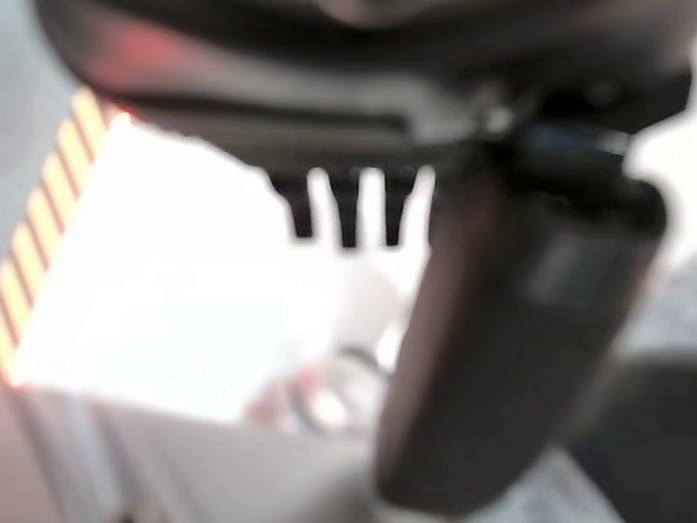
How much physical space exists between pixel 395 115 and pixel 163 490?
117 millimetres

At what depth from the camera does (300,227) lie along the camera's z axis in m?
0.154

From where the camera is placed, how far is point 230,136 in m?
0.066

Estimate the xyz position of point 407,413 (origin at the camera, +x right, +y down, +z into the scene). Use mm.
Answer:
(13, 33, 78)

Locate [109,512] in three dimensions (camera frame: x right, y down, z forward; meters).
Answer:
(-0.061, 0.065, 0.096)

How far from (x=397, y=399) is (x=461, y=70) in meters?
0.066

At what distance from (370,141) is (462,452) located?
64 millimetres

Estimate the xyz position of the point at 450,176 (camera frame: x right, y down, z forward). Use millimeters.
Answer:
(18, -15, 67)

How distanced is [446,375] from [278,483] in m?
0.089

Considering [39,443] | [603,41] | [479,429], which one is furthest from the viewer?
[39,443]

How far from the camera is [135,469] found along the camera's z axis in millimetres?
109

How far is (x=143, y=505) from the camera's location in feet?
0.330

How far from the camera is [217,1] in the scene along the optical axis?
0.143 feet

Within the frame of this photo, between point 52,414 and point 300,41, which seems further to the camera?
point 52,414

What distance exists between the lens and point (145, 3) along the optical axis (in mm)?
44

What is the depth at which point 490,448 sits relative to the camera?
0.232 feet

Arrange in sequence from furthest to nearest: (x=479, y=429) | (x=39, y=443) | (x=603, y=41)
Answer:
(x=39, y=443) → (x=479, y=429) → (x=603, y=41)

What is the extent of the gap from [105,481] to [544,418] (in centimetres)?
11.4

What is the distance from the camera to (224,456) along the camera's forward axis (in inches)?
4.93

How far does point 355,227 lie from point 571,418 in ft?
0.372

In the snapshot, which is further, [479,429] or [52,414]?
[52,414]

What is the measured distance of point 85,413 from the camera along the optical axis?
0.399 ft

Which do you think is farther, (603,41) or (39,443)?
(39,443)
